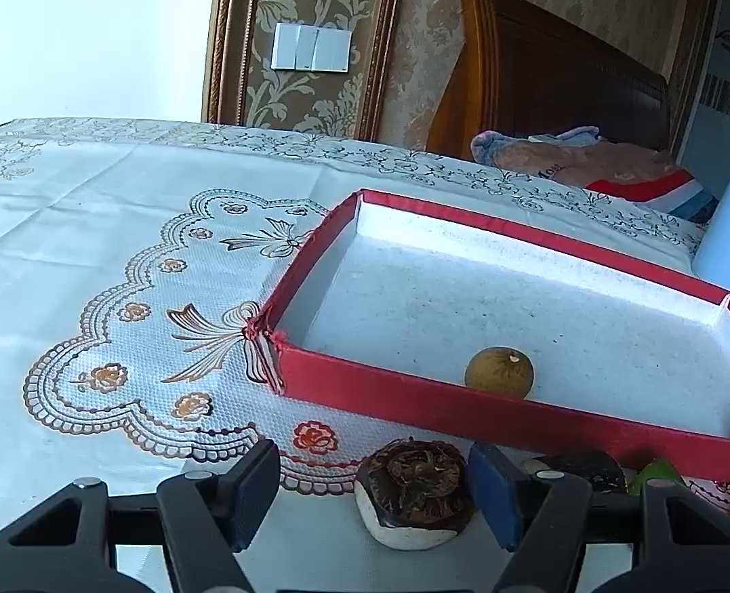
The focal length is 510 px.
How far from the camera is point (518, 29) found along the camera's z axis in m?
1.20

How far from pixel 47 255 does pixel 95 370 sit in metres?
0.13

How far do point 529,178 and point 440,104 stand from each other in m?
0.72

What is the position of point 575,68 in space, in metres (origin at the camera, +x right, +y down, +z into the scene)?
(0.690, -0.769, 1.466)

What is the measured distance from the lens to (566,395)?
24.7 cm

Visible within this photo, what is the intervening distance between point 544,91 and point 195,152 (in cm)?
121.1

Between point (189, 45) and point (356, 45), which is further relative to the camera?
point (356, 45)

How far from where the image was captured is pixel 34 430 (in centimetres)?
17.0

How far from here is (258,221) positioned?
37.3cm

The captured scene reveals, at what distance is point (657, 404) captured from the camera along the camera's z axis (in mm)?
249

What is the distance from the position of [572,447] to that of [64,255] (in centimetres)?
31.1

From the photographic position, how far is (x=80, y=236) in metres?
0.31

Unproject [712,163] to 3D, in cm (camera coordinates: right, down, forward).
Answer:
(245.9, -99.2, 292.2)

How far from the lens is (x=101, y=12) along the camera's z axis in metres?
0.66

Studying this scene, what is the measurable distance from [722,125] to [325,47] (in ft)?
10.82

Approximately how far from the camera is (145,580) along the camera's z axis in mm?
129

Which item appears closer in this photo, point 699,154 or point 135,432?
point 135,432

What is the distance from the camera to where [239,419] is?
0.651 feet

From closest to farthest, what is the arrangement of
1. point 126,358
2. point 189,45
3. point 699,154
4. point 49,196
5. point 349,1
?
point 126,358, point 49,196, point 189,45, point 349,1, point 699,154

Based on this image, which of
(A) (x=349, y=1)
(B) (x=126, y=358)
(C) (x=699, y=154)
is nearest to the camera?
(B) (x=126, y=358)

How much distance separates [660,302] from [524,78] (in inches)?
44.02

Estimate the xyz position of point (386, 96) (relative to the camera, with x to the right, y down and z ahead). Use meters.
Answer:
(0.050, -0.476, 1.144)

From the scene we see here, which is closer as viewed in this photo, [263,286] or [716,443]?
[716,443]
